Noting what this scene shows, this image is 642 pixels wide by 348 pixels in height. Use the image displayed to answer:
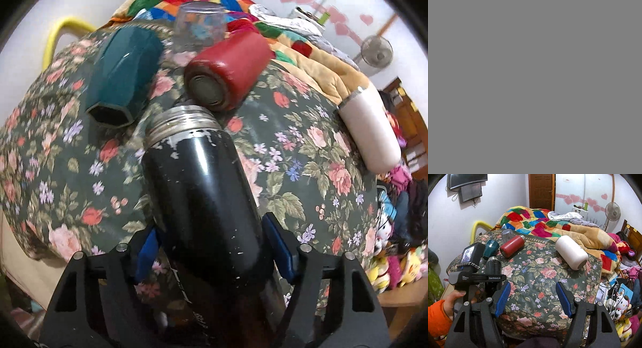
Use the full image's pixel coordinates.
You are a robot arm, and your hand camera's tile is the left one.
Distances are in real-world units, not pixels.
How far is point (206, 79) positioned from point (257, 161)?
3.42 inches

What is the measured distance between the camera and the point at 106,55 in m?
0.087

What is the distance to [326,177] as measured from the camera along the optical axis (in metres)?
0.168

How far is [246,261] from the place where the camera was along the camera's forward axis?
77 mm

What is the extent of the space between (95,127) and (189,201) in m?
0.134

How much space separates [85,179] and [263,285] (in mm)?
161

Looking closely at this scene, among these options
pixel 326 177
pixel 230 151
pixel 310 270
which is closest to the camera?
pixel 310 270

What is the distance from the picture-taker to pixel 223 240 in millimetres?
77

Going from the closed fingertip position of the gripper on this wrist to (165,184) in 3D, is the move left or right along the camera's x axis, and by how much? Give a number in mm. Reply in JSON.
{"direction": "left", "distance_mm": 25}

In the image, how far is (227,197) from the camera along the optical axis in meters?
0.084

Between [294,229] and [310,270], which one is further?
[294,229]

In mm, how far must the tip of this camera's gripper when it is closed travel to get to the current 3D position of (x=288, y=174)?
88

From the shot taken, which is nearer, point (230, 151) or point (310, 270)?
point (310, 270)

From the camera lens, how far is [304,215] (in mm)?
148

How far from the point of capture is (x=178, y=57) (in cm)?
17.7

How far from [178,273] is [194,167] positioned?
0.062 meters

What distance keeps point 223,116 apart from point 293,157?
0.088 metres

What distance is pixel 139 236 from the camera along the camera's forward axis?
0.083 metres

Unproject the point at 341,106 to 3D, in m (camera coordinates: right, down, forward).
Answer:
(0.208, -0.108, 0.192)

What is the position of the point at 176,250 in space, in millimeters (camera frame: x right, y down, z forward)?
(-21, 42, 81)

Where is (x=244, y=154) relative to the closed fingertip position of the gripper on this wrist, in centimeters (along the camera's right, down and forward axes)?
(2.8, -5.1, 2.1)

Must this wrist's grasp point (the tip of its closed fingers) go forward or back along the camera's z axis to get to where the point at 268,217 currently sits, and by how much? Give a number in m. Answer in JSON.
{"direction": "back", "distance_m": 0.028}

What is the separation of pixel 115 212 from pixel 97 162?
5.0 cm

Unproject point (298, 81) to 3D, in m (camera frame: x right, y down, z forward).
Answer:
(0.138, -0.149, 0.215)

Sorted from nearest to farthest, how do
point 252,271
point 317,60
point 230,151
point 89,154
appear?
point 252,271 → point 230,151 → point 89,154 → point 317,60

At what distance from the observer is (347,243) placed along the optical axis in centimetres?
15.1
